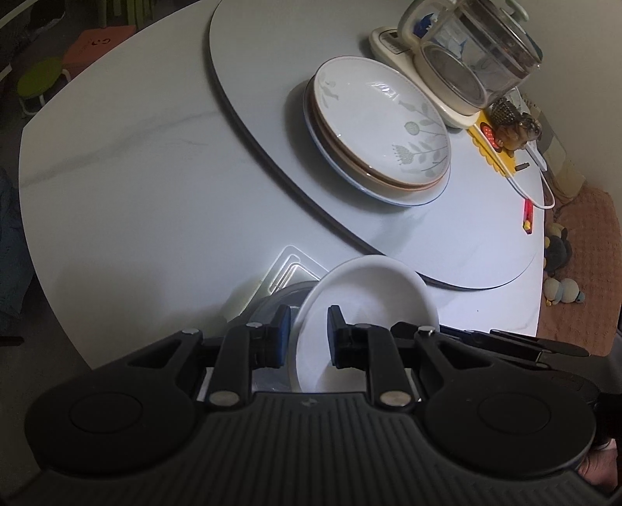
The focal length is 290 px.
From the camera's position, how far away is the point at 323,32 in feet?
1.308

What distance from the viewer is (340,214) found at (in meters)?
0.302

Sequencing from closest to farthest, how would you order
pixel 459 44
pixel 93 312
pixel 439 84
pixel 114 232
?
pixel 93 312 < pixel 114 232 < pixel 459 44 < pixel 439 84

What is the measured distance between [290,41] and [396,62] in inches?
6.51

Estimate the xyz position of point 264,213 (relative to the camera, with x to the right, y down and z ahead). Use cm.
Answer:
(-4.7, -3.1, 29.4)

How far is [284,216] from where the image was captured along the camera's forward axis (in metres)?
0.301

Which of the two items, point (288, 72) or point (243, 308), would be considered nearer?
point (243, 308)

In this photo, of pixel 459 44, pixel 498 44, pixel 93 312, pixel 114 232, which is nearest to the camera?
pixel 93 312

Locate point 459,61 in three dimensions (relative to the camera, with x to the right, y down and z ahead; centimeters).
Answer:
(21.8, -26.8, 32.6)

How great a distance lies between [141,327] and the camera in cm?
22.2

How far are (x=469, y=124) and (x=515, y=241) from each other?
0.719ft

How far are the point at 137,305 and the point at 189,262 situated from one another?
65 mm

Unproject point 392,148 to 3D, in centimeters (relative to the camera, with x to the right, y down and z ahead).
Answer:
(9.5, -11.2, 32.2)

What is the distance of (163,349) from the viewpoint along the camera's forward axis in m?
0.084

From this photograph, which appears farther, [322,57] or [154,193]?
[322,57]

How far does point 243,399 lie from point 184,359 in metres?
0.027

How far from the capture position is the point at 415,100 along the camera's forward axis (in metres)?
0.344

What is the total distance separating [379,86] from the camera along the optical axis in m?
0.333

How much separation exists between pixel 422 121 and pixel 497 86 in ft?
0.526

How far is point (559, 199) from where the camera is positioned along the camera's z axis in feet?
4.502

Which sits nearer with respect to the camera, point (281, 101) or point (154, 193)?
point (154, 193)

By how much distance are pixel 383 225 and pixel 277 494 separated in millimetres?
303

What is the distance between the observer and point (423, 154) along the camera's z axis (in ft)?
1.092
